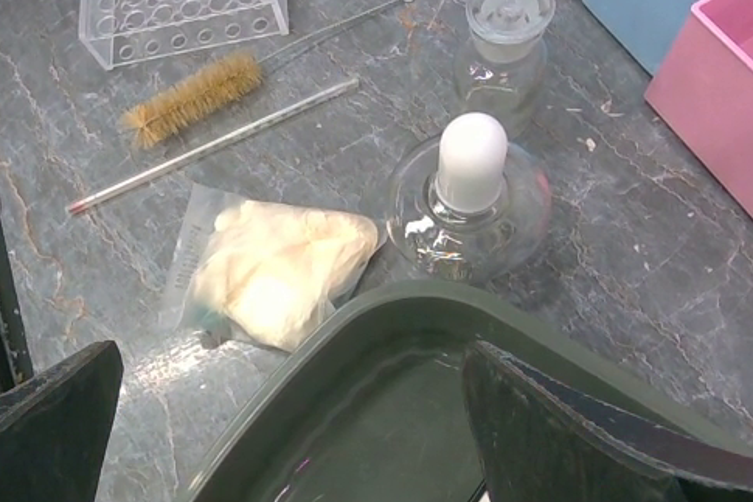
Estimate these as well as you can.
Which side of the pink bin at x=722, y=89 are the gripper jaws on in the image, right or left?
Answer: left
Which direction in the image, down or up, should the pink bin at x=722, y=89 be moved toward the tray at x=353, y=446?
Answer: down
When the brush at x=235, y=75 is moved to the tray at x=353, y=446, is the motion up or down in the image?
Answer: down
To bring the pink bin at x=722, y=89 to the tray at x=353, y=446, is the motion to the right or to the left in the image?
Answer: left
The brush at x=235, y=75 stays put; if you carried the pink bin at x=722, y=89 there, would you move it right or left across the image?
Answer: left
